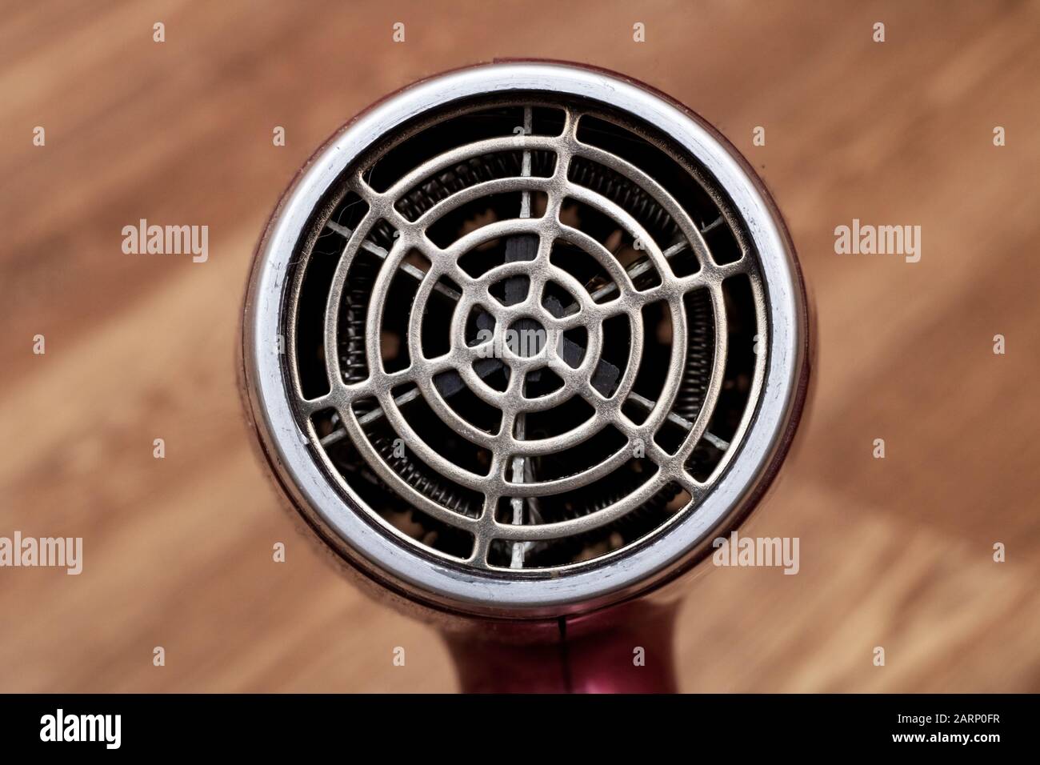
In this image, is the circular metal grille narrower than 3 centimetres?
No
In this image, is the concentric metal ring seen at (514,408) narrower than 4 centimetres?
No
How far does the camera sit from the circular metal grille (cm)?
11.9 centimetres
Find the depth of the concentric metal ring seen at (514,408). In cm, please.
11.8 centimetres
